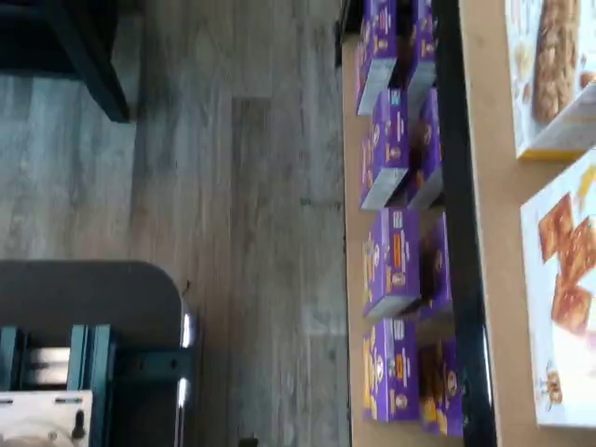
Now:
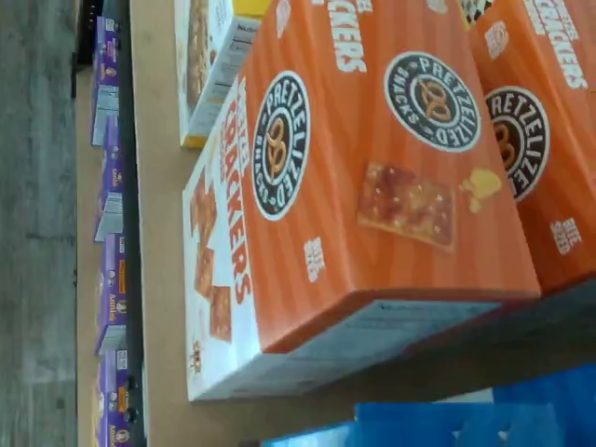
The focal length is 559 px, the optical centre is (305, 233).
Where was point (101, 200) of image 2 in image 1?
[371, 172]
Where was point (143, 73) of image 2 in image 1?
[476, 81]
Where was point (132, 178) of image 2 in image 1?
[462, 189]
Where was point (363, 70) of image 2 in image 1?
out of view
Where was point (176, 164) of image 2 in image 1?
[512, 177]
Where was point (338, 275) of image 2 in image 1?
out of view
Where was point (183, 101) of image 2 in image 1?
[524, 112]
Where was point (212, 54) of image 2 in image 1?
[585, 76]
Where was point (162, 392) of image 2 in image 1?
[512, 413]
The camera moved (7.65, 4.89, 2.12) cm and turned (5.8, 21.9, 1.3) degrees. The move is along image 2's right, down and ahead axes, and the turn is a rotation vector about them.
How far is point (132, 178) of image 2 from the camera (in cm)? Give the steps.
In image 1: (462, 189)
Lens distortion: small
Corrected for the turn = (462, 189) rotated by (-5.8, -21.9, -1.3) degrees = (244, 246)
Shift in x = 244 − 132 = 112 px
Pixels from centre = 244 − 305 = -61 px
Depth = (focal length × move right − pixels from centre × move ahead) / shift = (559 × 7.65 − (-61) × 2.12) / 112 = (4276.35 − (-129.32)) / 112 = 4405.67 / 112 = 39.3 cm
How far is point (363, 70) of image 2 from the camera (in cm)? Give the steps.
In image 1: out of view, so can't triangulate
Estimated depth ≈ 19.1 cm
